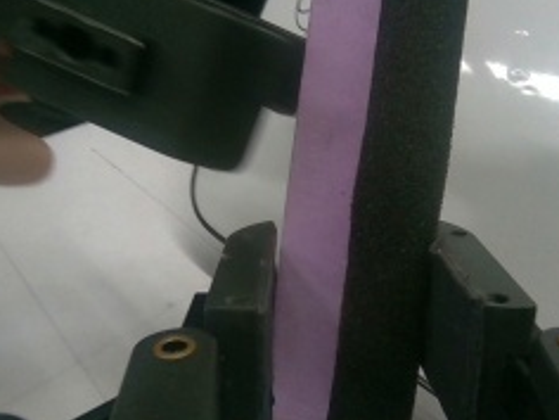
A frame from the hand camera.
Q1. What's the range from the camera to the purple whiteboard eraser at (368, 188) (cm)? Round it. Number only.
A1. 9

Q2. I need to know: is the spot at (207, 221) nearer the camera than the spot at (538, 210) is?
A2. No.

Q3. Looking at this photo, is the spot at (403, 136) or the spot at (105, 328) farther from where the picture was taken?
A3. spot at (105, 328)

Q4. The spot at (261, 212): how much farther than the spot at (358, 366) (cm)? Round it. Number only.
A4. 16

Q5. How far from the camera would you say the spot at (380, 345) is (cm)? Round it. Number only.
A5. 9

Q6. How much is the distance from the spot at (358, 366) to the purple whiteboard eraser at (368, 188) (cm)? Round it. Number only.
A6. 3

